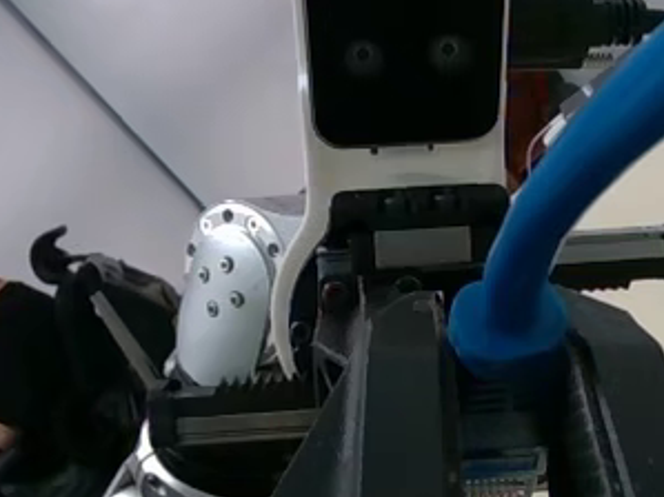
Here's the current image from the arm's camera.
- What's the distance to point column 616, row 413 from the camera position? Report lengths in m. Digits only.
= 0.07
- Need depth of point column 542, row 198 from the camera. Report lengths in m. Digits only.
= 0.07
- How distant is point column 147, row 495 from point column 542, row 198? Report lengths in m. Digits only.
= 0.29
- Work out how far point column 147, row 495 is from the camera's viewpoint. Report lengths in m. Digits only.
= 0.33
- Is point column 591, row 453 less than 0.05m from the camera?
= no
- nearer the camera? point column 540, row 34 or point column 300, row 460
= point column 300, row 460
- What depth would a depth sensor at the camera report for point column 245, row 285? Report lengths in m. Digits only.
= 0.30
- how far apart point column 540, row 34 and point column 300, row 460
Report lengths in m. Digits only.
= 0.14
